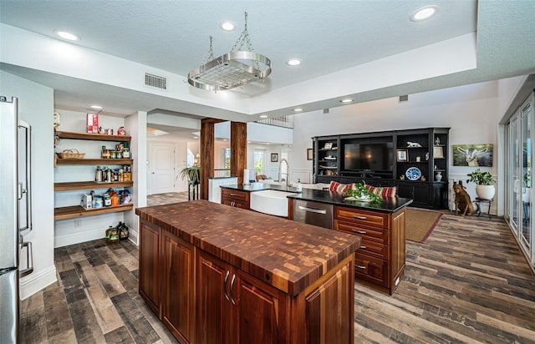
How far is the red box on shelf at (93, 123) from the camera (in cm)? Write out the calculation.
Endpoints: (92, 113), (92, 133)
Real size ≈ 32.7 cm
Apparent size = 133 - 113 = 20 px
Focal length ≈ 230 px
Distance from the camera = focal length * real size / apparent size = 230 * 32.7 / 20 = 376.1 cm
